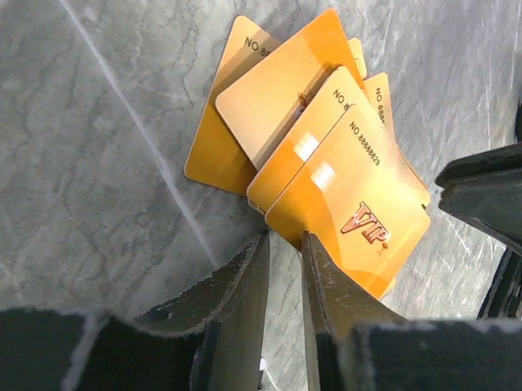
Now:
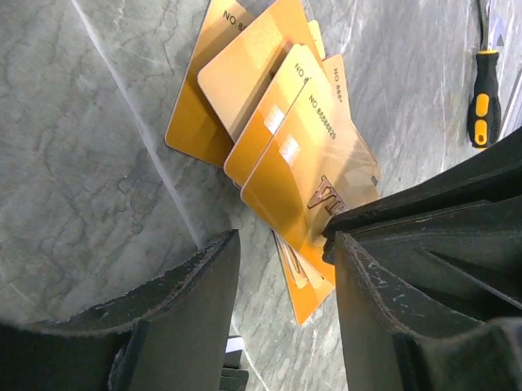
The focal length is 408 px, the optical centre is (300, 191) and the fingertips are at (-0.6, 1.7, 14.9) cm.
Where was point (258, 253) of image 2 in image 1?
[281, 276]
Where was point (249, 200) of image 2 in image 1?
[274, 224]
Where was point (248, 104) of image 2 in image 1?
[277, 132]
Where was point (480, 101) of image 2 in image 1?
out of view
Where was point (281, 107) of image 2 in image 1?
[315, 134]
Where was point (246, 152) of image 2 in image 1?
[272, 178]
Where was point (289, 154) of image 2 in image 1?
[323, 181]
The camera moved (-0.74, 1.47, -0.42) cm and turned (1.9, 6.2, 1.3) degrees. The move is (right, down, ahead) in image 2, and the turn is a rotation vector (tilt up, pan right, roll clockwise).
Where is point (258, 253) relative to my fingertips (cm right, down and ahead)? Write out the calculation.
Match in image 1: (281, 276)
Lens distortion: small
Without the rotation = (281, 276) rotated by (-1.9, -6.2, -1.3) degrees = (238, 292)
Shift in y = 292 - 253 = 39 px
Pixels from centre = 292 - 191 = 101 px
Depth = (focal length * move down - pixels from centre * move ahead) / shift = (408 * 1.47 - 101 * (-0.42)) / 39 = (599.76 - (-42.42)) / 39 = 642.18 / 39 = 16.5 cm
Right of the camera = (x - centre x) * depth / focal length = (258 - 300) * 16.5 / 408 = -1.7 cm
Down from the camera = (y - centre y) * depth / focal length = (253 - 191) * 16.5 / 408 = 2.5 cm
From the fingertips = (right, down, depth) - fingertips = (-1.7, 2.5, 16.5) - (-0.6, 1.7, 14.9) = (-1.1, 0.8, 1.6) cm
Between the fingers? maybe
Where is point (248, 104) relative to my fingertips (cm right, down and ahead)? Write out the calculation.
Match in image 1: (277, 132)
Lens distortion: small
Without the rotation = (277, 132) rotated by (-1.9, -6.2, -1.3) degrees = (231, 146)
Shift in y = 146 - 104 = 42 px
Pixels from centre = 146 - 191 = -45 px
Depth = (focal length * move down - pixels from centre * move ahead) / shift = (408 * 1.47 - (-45) * (-0.42)) / 42 = (599.76 - 18.9) / 42 = 580.86 / 42 = 13.8 cm
Right of the camera = (x - centre x) * depth / focal length = (248 - 300) * 13.8 / 408 = -1.8 cm
Down from the camera = (y - centre y) * depth / focal length = (104 - 191) * 13.8 / 408 = -2.9 cm
From the fingertips = (right, down, depth) - fingertips = (-1.8, -2.9, 13.8) - (-0.6, 1.7, 14.9) = (-1.2, -4.6, -1.1) cm
Between the fingers? no
